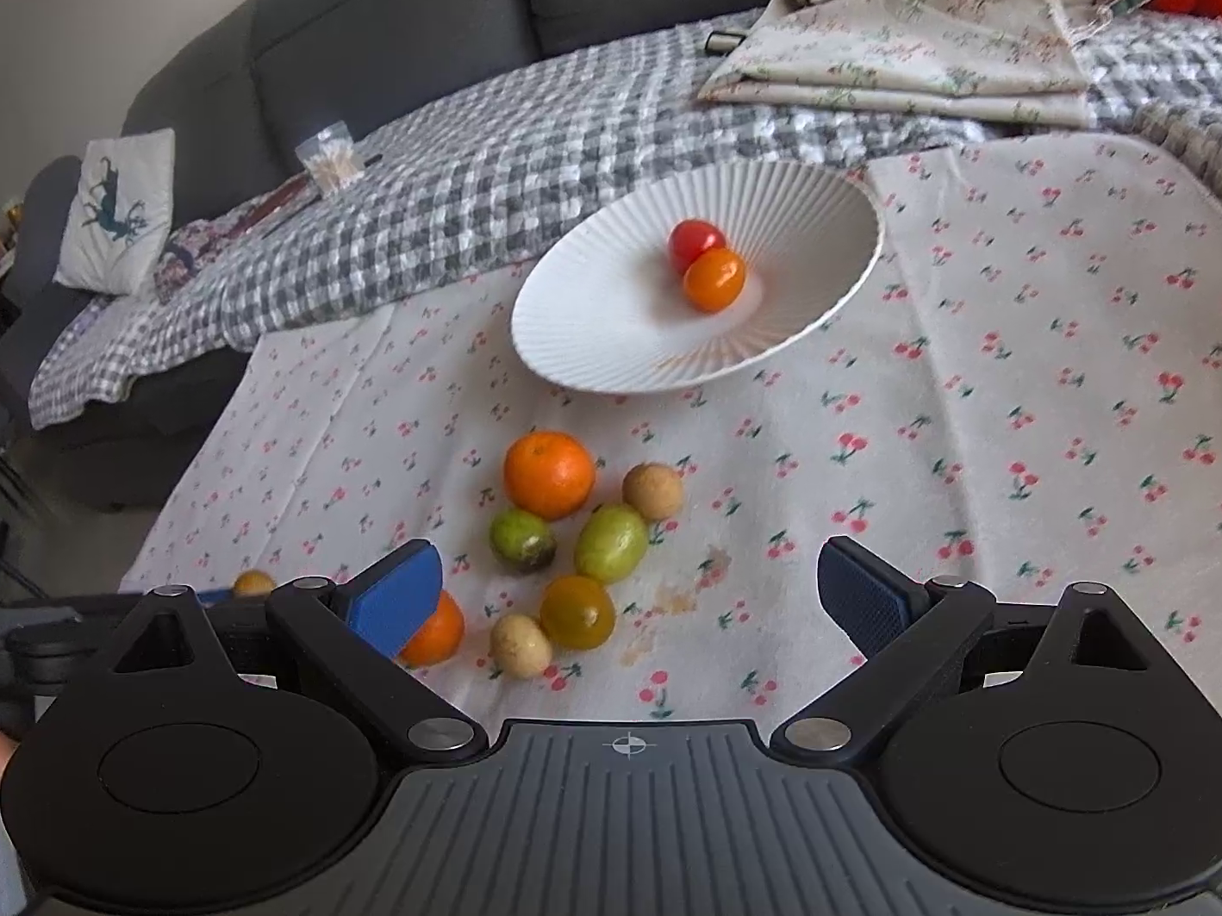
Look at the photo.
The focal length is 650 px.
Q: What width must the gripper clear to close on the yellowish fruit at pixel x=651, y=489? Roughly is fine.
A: About 1 inch
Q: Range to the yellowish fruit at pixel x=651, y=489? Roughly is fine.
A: About 11 inches
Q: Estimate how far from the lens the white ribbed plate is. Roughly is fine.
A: About 15 inches
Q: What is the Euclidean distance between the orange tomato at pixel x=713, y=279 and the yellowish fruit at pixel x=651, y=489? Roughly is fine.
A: About 6 inches
